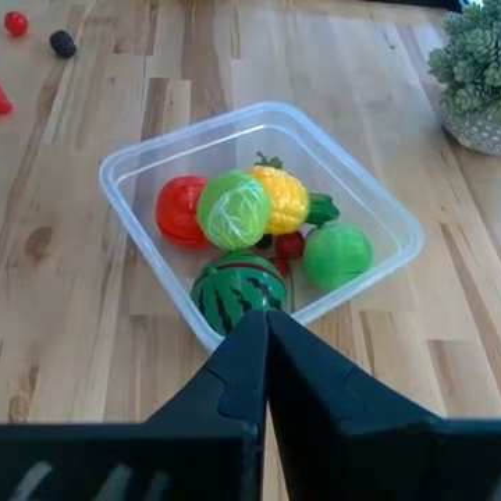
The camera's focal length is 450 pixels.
**Question:** Determine the physical width of the striped melon ball near (235, 202). Report lengths in centimetres. Number only.
**Answer:** 4.7

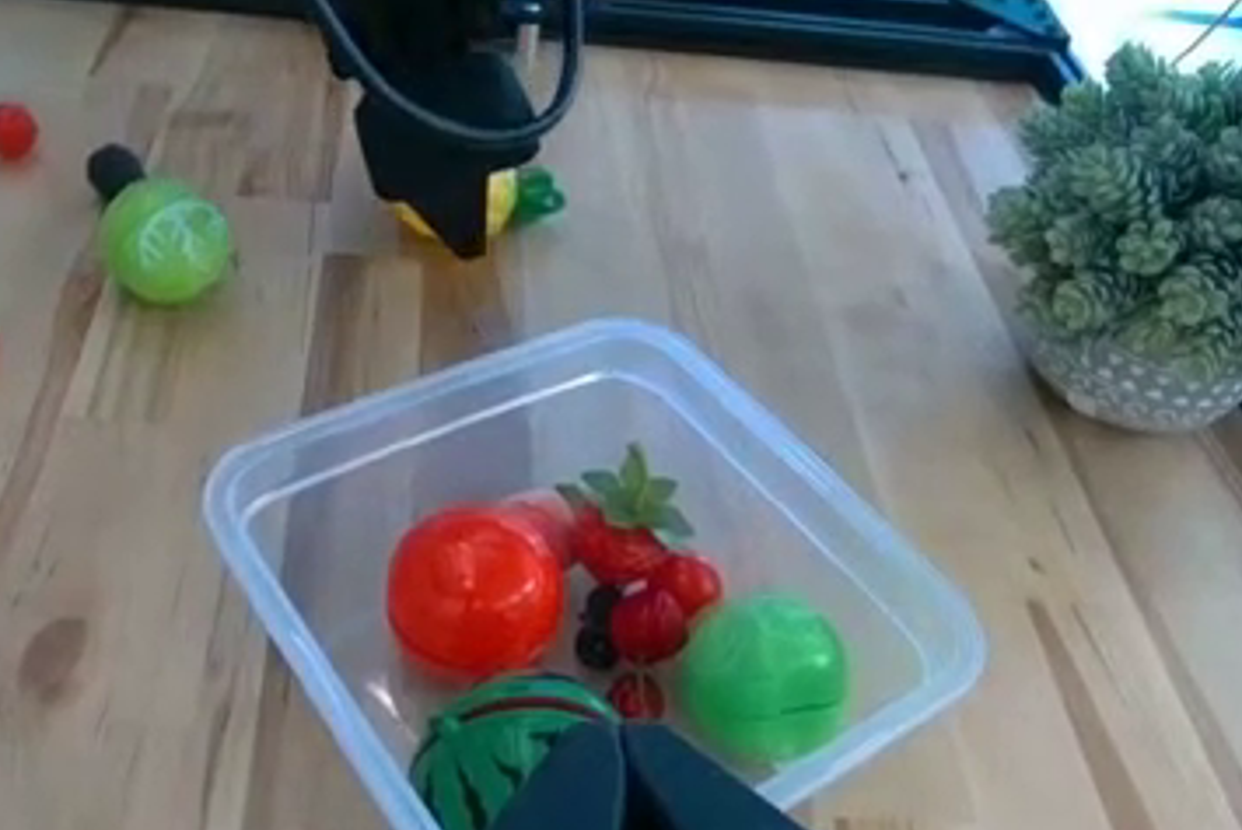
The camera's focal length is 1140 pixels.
**Question:** Determine the physical width of the green ball near (767, 660). Report lengths in centimetres. Number only.
**Answer:** 5.0

